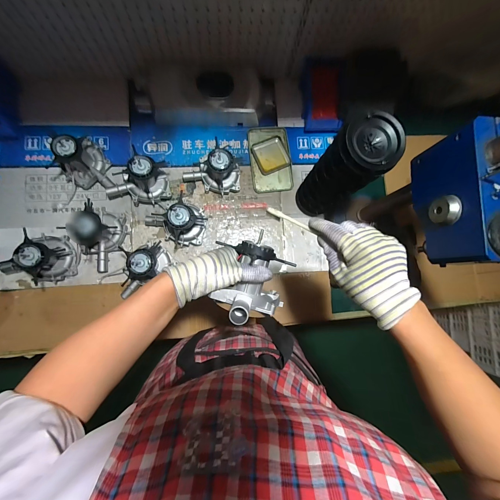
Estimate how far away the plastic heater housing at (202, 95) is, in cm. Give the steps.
Opposite edges: (129, 93), (274, 96)
Physical span ≈ 39.4 cm
Apparent span = sqrt((274 - 129)^2 + (96 - 93)^2) = 145 px
Focal length ≈ 240 px
Depth = focal length * physical span / apparent span = 240 * 39.4 / 145 = 65.2 cm
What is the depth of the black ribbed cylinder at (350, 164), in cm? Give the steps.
Opposite edges: (295, 200), (401, 124)
Physical span ≈ 29.7 cm
Apparent span = sqrt((401 - 295)^2 + (200 - 124)^2) = 130 px
Depth = focal length * physical span / apparent span = 240 * 29.7 / 130 = 54.8 cm
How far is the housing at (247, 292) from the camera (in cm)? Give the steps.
Opposite edges: (262, 229), (261, 314)
Physical span ≈ 12.4 cm
Apparent span = sqrt((262 - 261)^2 + (314 - 229)^2) = 85 px
Depth = focal length * physical span / apparent span = 240 * 12.4 / 85 = 35.0 cm
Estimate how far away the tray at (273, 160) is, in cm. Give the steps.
Opposite edges: (266, 127), (273, 192)
Physical span ≈ 19.4 cm
Apparent span = sqrt((273 - 266)^2 + (192 - 127)^2) = 65 px
Depth = focal length * physical span / apparent span = 240 * 19.4 / 65 = 71.6 cm
